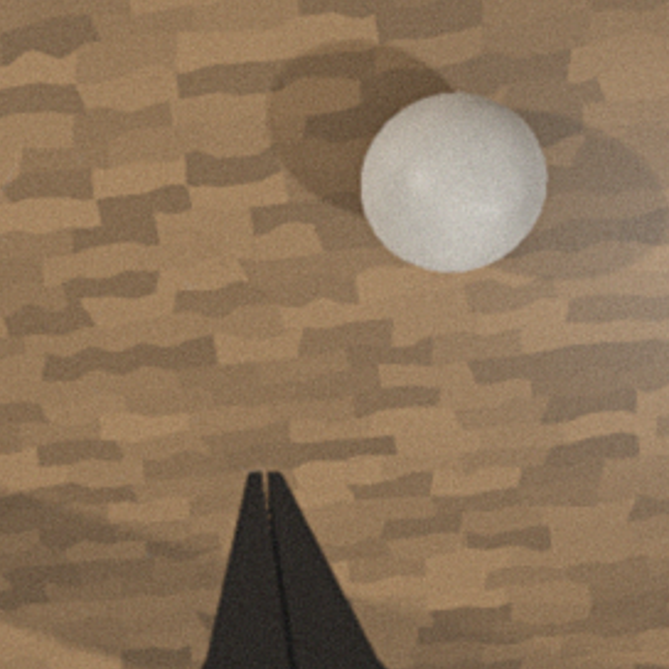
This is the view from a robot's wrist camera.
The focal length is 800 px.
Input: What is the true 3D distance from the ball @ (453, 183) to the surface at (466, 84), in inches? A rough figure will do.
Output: About 3 inches apart.
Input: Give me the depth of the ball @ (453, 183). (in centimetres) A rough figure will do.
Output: 28 centimetres or so.
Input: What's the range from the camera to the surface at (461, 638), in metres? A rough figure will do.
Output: Depth: 0.45 metres.
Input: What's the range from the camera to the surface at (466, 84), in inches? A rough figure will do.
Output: Looks like 13 inches.
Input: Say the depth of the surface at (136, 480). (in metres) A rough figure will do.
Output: That's 0.39 metres.
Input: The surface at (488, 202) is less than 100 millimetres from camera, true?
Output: No.
